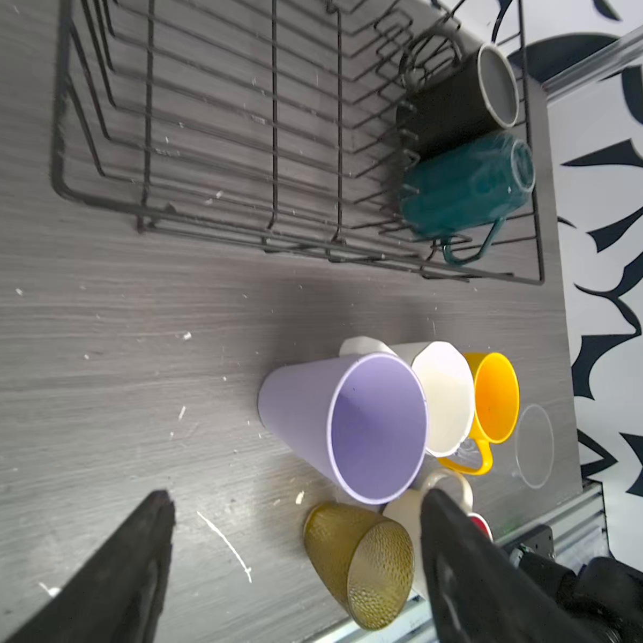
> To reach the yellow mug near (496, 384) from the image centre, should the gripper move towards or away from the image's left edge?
away from
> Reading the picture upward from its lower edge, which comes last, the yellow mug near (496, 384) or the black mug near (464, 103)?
the black mug
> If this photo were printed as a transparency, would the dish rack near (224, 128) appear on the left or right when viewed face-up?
left
